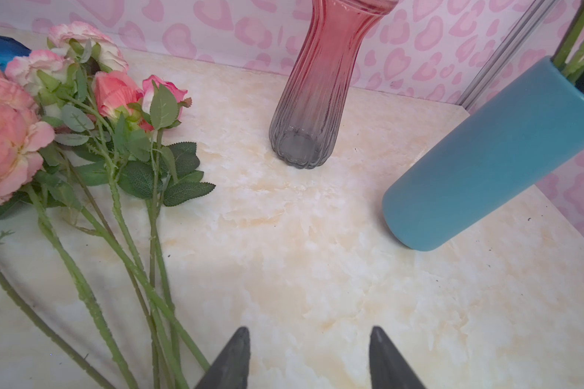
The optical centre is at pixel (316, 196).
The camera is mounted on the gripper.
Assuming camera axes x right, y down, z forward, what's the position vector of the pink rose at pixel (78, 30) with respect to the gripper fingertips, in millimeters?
-280, -243, 211
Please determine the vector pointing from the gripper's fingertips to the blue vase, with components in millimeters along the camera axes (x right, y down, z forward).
188, -109, 105
